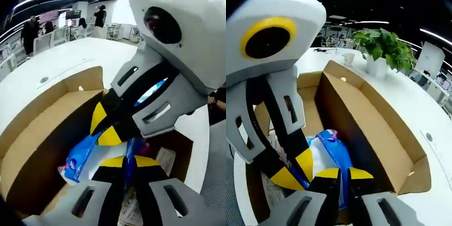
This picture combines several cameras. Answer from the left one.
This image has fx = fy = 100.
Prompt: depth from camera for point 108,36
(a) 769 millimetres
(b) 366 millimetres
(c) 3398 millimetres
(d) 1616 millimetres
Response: (c) 3398 millimetres

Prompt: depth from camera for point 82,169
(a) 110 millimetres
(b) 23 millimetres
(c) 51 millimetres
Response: (a) 110 millimetres

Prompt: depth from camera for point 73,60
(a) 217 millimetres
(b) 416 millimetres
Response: (b) 416 millimetres

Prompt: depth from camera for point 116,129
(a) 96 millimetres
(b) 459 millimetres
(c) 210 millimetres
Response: (a) 96 millimetres

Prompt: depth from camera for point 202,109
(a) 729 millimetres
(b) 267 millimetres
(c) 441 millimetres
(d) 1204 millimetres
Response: (b) 267 millimetres

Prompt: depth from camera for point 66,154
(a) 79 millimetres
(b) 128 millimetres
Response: (b) 128 millimetres

